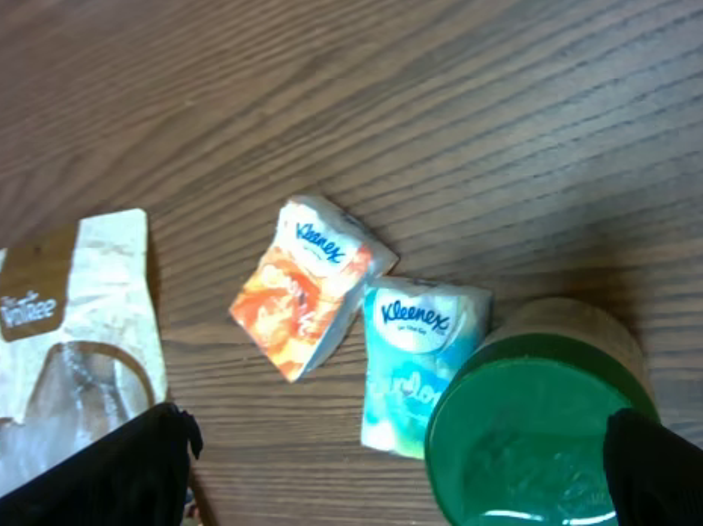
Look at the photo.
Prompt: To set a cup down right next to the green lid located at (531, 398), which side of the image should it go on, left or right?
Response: right

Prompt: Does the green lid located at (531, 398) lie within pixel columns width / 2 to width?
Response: yes

